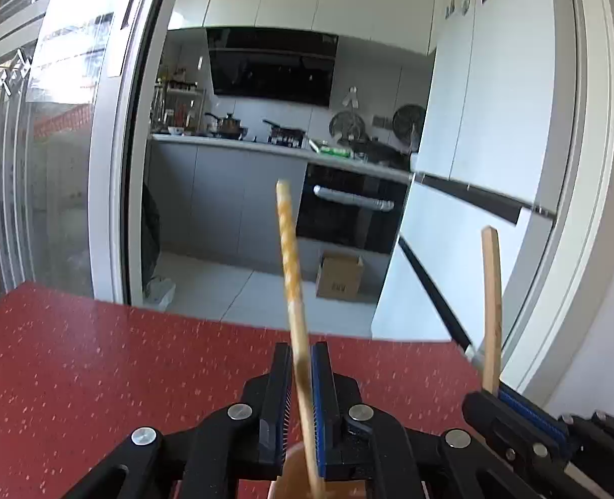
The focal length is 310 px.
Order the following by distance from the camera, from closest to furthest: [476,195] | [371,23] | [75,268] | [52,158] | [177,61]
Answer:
[52,158]
[75,268]
[476,195]
[371,23]
[177,61]

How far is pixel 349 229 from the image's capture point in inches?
73.46

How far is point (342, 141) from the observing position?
7.132 ft

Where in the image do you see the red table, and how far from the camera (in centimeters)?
[48,380], 22.7 centimeters

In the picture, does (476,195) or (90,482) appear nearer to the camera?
(90,482)

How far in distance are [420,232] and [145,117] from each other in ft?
2.998

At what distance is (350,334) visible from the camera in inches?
58.45

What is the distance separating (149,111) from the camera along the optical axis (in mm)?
397

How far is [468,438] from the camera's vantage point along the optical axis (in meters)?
0.060

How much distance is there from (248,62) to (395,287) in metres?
1.882

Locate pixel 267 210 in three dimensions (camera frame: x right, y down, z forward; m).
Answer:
(-0.239, -0.237, 1.873)

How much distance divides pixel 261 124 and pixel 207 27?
2.852 ft

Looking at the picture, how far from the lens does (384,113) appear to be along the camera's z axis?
6.914ft

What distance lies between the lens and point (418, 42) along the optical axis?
1.578 m

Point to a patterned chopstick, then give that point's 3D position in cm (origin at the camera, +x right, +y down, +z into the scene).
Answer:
(292, 275), at (-0.6, 1.2, 14.0)

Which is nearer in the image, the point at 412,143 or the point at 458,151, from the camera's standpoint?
the point at 458,151

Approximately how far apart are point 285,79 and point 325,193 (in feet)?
3.296

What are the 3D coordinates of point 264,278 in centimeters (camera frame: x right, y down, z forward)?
(-26.1, 18.1, 191.8)

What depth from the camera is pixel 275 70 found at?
6.579ft
